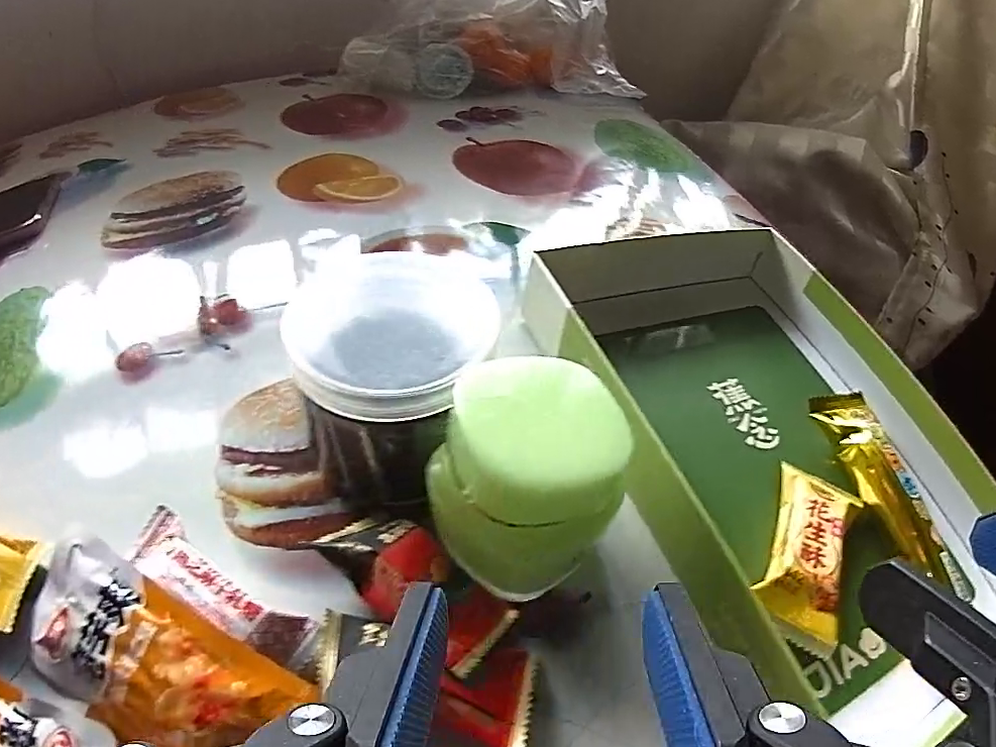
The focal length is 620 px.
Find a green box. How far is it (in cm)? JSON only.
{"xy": [877, 359], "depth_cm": 26.9}
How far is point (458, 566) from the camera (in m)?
0.19
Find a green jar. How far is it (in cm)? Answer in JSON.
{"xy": [534, 462], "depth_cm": 15.8}
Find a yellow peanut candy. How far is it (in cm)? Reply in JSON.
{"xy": [812, 565], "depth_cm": 20.1}
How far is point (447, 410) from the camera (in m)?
0.19
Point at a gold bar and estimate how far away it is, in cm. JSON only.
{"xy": [881, 472], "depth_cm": 23.1}
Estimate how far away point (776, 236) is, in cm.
30.7
